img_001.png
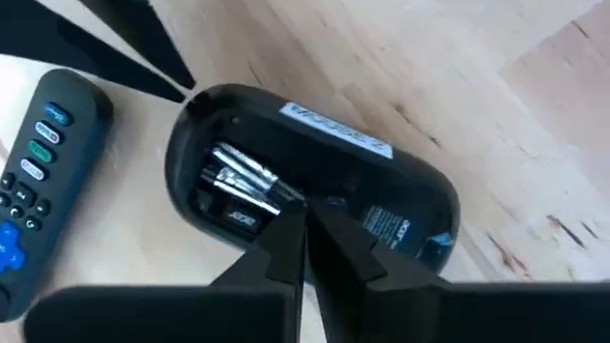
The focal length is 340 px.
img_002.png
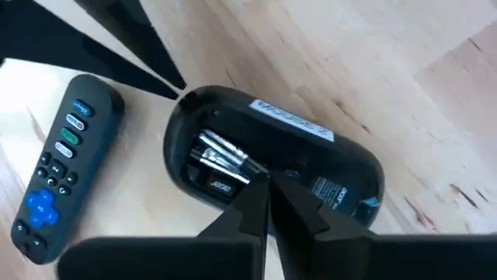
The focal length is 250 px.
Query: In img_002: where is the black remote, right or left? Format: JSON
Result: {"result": "left"}
